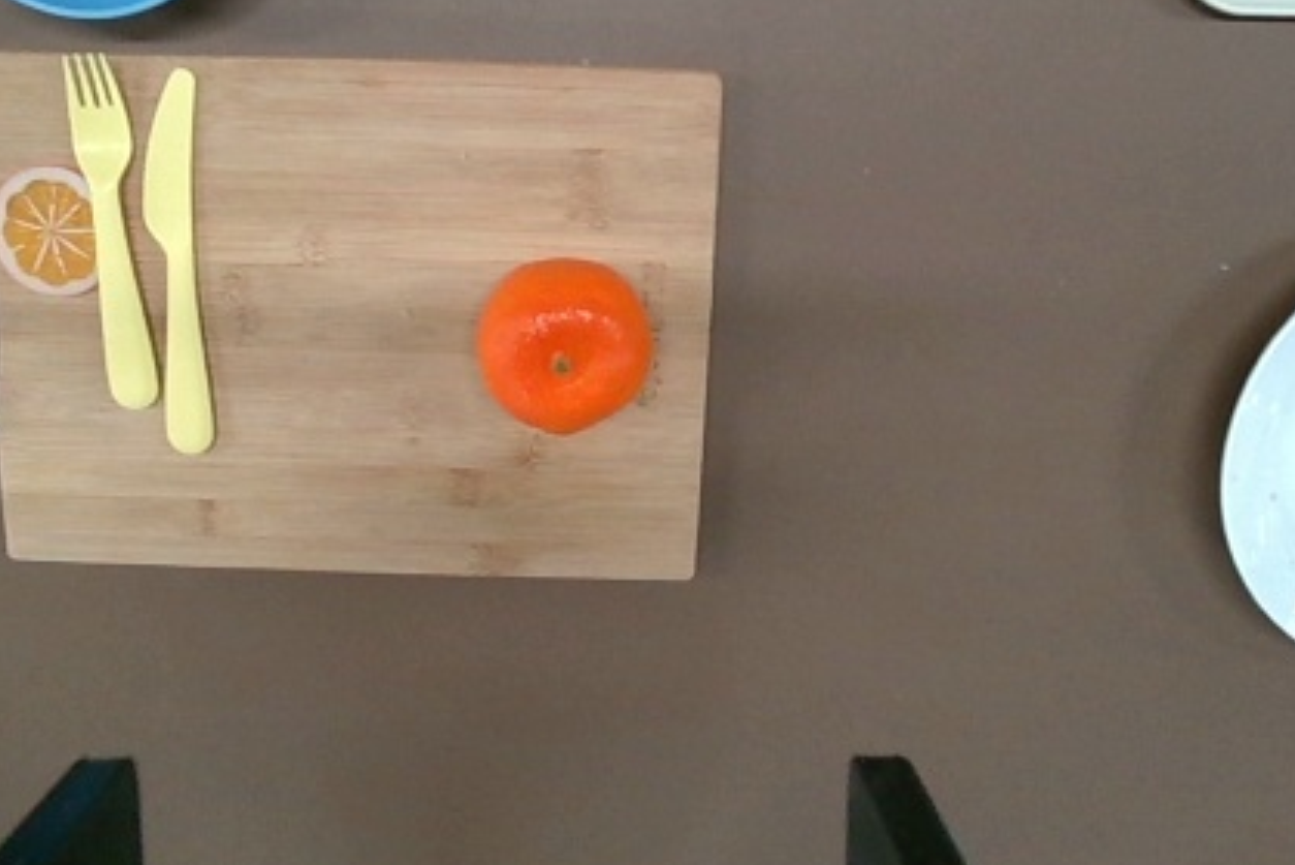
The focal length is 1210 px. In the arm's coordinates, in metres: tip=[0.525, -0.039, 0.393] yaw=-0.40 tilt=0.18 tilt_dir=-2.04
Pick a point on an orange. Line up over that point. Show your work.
Orange: at (559, 333)
Where the gripper would land: (559, 243)
Gap right in the image ≈ 0.001 m
Gap up in the image ≈ -0.026 m
Image right, in the arm's axes = (cos(yaw), sin(yaw)) = (cos(-0.40), sin(-0.40)) = (0.921, -0.389)
Image up, in the arm's axes = (-sin(yaw), cos(yaw)) = (0.389, 0.921)
Move = gap right * image right + gap up * image up = 0.001 * (0.921, -0.389) + (-0.026) * (0.389, 0.921) = (-0.009, -0.024) m
New position = tip + move = (0.525, -0.039) + (-0.009, -0.024) = (0.516, -0.063) m
Length of the move = sqrt((-0.009)^2 + (-0.024)^2) = 0.026 m
Already lined up (within 0.02 m)? 0.026 >= 0.02, so no
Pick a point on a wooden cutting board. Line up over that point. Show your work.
Wooden cutting board: at (373, 193)
Where the gripper would land: (559, 243)
Gap right in the image ≈ -0.081 m
Gap up in the image ≈ 0.024 m
Image right, in the arm's axes = (cos(yaw), sin(yaw)) = (cos(-0.40), sin(-0.40)) = (0.921, -0.389)
Image up, in the arm's axes = (-sin(yaw), cos(yaw)) = (0.389, 0.921)
Move = gap right * image right + gap up * image up = -0.081 * (0.921, -0.389) + 0.024 * (0.389, 0.921) = (-0.065, 0.054) m
New position = tip + move = (0.525, -0.039) + (-0.065, 0.054) = (0.460, 0.015) m
Length of the move = sqrt((-0.065)^2 + 0.054^2) = 0.085 m
Already lined up (within 0.02 m)? 0.085 >= 0.02, so no
